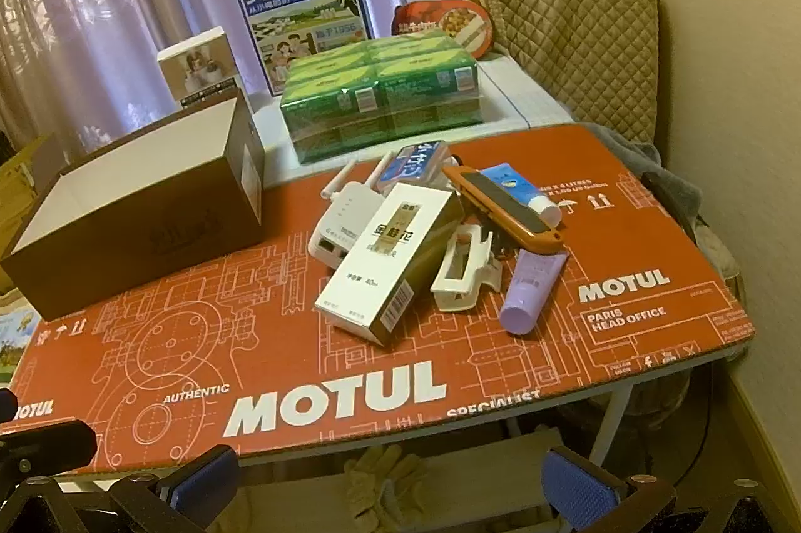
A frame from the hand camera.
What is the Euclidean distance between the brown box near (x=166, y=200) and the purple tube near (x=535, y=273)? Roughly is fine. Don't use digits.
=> thirty-eight centimetres
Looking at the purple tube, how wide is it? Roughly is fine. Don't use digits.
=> three centimetres
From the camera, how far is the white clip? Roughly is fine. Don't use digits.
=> thirty-eight centimetres
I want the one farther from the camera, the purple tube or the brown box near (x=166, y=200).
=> the brown box
